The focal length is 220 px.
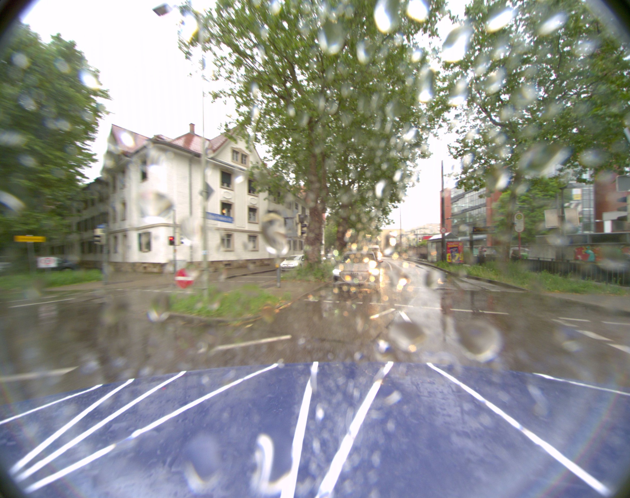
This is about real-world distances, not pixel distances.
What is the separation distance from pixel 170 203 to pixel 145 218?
3151 millimetres

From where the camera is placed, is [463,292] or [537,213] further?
[537,213]

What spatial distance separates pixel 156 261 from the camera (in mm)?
17258

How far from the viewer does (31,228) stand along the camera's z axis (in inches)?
658

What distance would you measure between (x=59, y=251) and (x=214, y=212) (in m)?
46.0

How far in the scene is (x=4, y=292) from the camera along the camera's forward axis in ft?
39.6

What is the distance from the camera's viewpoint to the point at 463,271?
1392cm

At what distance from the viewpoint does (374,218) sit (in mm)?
34958

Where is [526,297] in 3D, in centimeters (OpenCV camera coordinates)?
(899, 198, 946)

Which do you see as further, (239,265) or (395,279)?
(239,265)

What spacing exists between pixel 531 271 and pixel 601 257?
11357 mm

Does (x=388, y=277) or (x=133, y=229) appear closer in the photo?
(x=388, y=277)

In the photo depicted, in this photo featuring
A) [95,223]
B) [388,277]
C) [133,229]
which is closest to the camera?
[388,277]

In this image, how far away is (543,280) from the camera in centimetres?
985

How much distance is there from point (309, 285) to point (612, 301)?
35.8 ft

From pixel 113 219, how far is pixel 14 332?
22078mm

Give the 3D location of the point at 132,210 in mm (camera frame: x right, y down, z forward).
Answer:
(-16043, -3536, 19309)

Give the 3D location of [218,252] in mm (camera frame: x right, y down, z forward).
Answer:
(-8987, 75, 20258)

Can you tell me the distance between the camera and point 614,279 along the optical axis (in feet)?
28.3

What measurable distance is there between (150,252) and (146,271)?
169cm

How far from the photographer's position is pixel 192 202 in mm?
18674

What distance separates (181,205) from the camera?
17967 millimetres

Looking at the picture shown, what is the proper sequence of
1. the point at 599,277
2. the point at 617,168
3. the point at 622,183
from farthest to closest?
the point at 599,277 > the point at 617,168 > the point at 622,183
